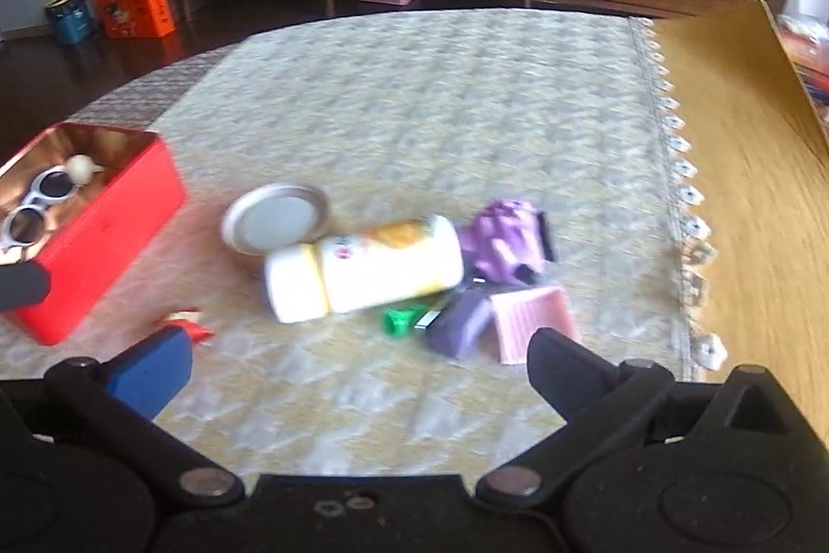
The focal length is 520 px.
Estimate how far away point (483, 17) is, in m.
0.623
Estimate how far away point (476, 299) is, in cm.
27.9
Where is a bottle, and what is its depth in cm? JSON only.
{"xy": [413, 258], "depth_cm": 28.5}
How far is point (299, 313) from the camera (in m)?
0.289
